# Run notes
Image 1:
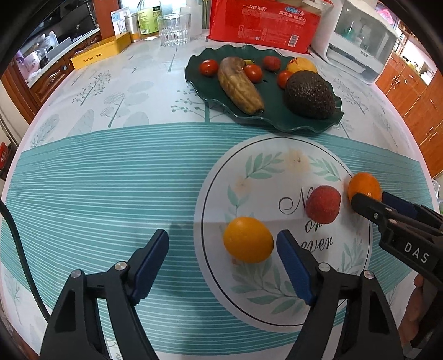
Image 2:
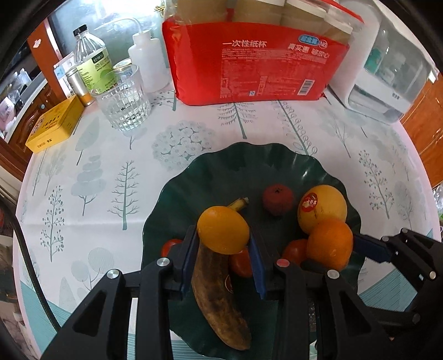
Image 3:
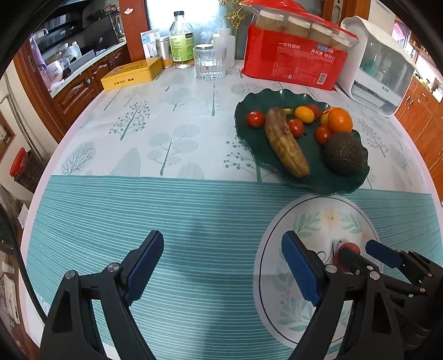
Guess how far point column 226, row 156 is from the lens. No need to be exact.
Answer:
~0.23 m
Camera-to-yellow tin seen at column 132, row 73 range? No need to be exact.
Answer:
~0.35 m
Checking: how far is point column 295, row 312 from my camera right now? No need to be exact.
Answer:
~0.13 m
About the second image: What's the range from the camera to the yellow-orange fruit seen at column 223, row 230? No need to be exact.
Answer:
~0.11 m
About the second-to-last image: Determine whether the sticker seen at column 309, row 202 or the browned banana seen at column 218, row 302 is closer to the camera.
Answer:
the browned banana
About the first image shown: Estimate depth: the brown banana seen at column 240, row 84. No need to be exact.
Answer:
~0.16 m
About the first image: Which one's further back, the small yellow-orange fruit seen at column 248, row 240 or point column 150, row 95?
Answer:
point column 150, row 95
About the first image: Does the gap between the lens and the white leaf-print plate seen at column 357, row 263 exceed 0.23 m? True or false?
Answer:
false
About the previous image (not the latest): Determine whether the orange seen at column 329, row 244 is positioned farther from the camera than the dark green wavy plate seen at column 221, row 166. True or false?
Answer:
false
